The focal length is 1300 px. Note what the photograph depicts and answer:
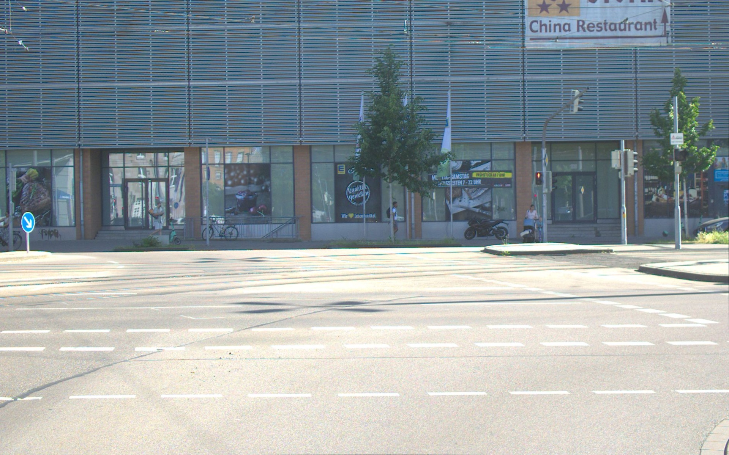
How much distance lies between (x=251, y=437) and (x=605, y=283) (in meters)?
15.4

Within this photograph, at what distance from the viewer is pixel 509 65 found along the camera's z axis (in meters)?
62.3

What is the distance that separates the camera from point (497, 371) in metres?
11.7

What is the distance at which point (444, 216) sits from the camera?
6305cm

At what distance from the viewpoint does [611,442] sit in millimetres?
8529

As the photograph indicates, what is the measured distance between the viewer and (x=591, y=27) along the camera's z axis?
6199cm

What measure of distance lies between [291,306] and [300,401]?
7913 millimetres

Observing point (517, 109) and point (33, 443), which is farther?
point (517, 109)

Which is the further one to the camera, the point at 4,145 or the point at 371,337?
the point at 4,145

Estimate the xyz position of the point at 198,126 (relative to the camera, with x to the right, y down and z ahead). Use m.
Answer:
(-7.89, -4.65, 62.90)

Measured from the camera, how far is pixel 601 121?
6212 centimetres

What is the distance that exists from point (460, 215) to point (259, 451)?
55.2m

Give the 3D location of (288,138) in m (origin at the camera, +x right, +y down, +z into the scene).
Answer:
(-3.53, -4.02, 62.61)

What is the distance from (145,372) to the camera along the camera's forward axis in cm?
1156

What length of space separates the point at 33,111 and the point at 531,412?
56751mm

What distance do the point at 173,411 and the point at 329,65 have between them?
53.9m

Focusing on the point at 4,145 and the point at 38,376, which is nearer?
the point at 38,376

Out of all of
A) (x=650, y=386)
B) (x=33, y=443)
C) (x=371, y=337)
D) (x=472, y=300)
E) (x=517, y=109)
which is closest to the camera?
(x=33, y=443)

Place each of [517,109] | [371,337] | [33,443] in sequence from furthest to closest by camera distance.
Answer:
[517,109] → [371,337] → [33,443]

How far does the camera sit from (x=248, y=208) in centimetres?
6339

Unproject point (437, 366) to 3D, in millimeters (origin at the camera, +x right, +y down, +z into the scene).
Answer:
(694, 1312, 11978)

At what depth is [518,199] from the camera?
62970 mm

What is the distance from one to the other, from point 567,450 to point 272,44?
183 feet
